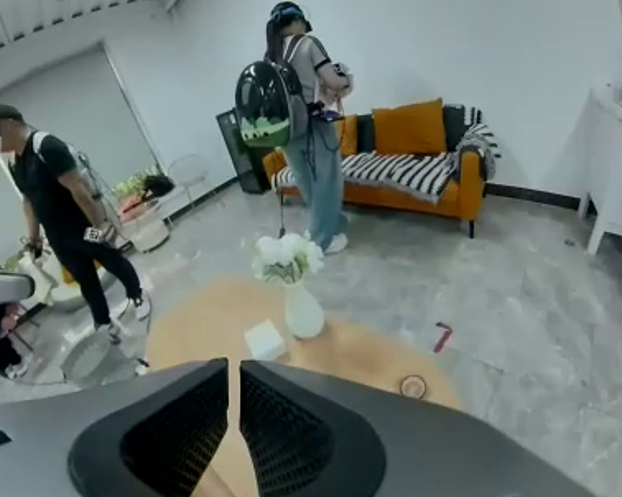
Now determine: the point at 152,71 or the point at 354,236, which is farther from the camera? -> the point at 152,71
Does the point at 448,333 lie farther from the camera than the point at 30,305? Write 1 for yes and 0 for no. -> 0
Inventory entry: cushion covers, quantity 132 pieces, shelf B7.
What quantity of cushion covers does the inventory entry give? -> The entry gives a quantity of 132 pieces.
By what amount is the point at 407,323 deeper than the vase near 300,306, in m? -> 0.56 metres
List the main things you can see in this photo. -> People, sofa, cushions, striped blanket, table, flowers, gripper
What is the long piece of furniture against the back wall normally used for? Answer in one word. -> Sitting
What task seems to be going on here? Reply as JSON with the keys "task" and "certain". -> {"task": "people with backpacks handling devices in a room, perhaps recording data", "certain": false}
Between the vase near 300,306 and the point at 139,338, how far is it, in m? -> 1.38 metres
